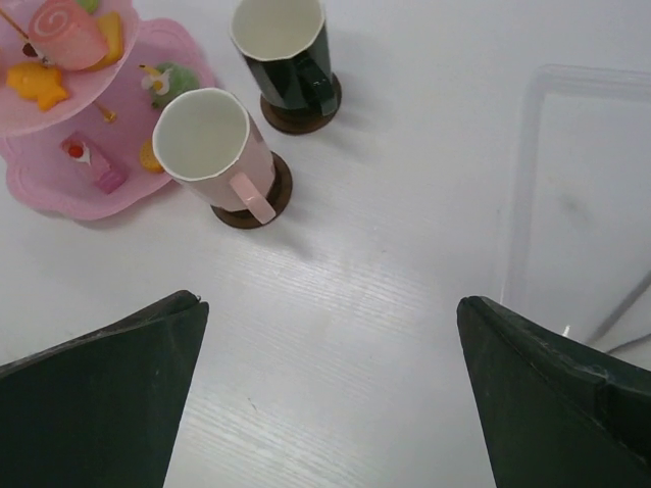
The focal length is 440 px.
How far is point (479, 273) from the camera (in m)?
0.409
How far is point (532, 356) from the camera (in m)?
0.092
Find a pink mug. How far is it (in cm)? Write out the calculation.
Location: (212, 152)
Opposite edges: (164, 110), (271, 183)
Apparent size = √((271 − 164)² + (183 − 110)²) = 130 px
True size ≈ 10.8 cm
Distance from the camera = focal length × true size ÷ apparent size = 440 × 10.8 ÷ 130 = 36.6 cm
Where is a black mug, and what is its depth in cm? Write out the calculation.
Location: (279, 26)
Opposite edges: (248, 65), (329, 50)
Apparent size = √((329 − 248)² + (65 − 50)²) = 82 px
True size ≈ 7.2 cm
Distance from the camera = focal length × true size ÷ apparent size = 440 × 7.2 ÷ 82 = 38.6 cm
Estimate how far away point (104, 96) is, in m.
0.515
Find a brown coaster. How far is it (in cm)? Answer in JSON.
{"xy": [240, 220], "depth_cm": 45.2}
